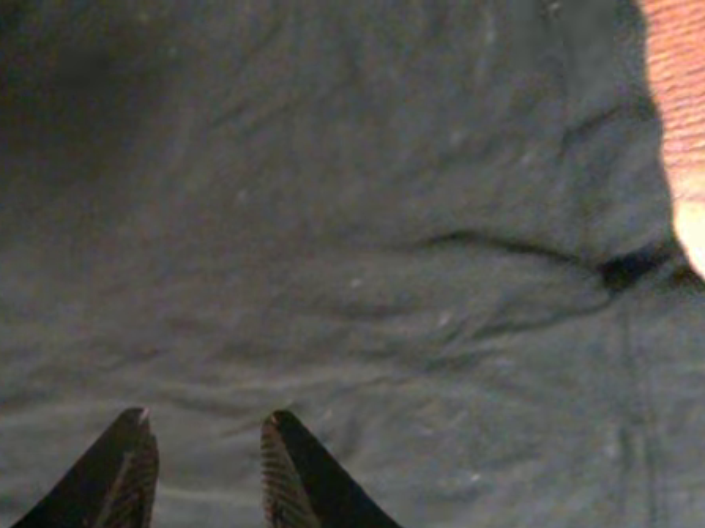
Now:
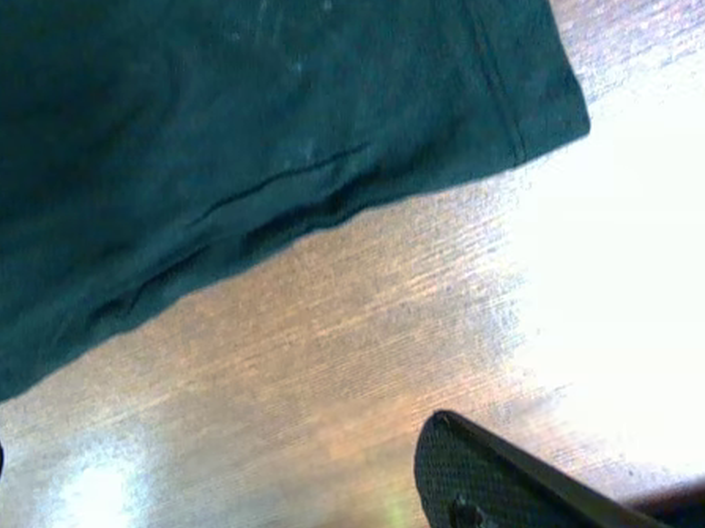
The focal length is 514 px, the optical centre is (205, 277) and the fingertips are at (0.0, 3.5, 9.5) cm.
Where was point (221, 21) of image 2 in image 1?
[416, 412]
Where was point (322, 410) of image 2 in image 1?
out of view
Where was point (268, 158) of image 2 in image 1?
out of view
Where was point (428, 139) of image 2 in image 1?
out of view
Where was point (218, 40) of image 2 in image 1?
[405, 423]
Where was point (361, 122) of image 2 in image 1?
out of view
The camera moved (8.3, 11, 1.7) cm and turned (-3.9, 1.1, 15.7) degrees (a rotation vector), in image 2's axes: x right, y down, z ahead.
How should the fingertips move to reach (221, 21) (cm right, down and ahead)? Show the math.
Match in image 1: (416, 412)
Lens distortion: small
With the camera's turn undone = (416, 412) rotated by (3.9, -1.1, -15.7) degrees = (426, 316)
Parallax in y = 316 − 21 = 295 px
Pixels from centre = 316 − 277 = 39 px
Depth = (focal length × move down − pixels from centre × move ahead) ÷ parallax = (514 × 11 − 39 × 1.7) ÷ 295 = (5654 − 66.3) ÷ 295 = 5587.7 ÷ 295 = 18.9 cm
Right of the camera = (x − centre x) × depth ÷ focal length = (221 − 205) × 18.9 ÷ 514 = 0.6 cm
Down from the camera = (y − centre y) × depth ÷ focal length = (21 − 277) × 18.9 ÷ 514 = -9.4 cm
From the fingertips = (right, down, depth) − fingertips = (0.6, -9.4, 18.9) − (0.0, 3.5, 9.5) = (0.6, -12.9, 9.4) cm
Would closing now pinch that exact spot? no
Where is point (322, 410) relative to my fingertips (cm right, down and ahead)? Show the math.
Match in image 1: out of view, so can't triangulate
Estimated depth ≈ 23.7 cm
Right of the camera = (x − centre x) × depth ÷ focal length = (322 − 205) × 23.7 ÷ 514 = 5.4 cm
Down from the camera = (y − centre y) × depth ÷ focal length = (410 − 277) × 23.7 ÷ 514 = 6.1 cm
From the fingertips = (right, down, depth) − fingertips = (5.4, 6.1, 23.7) − (0.0, 3.5, 9.5) = (5.4, 2.6, 14.2) cm
Would closing now pinch that exact spot? no
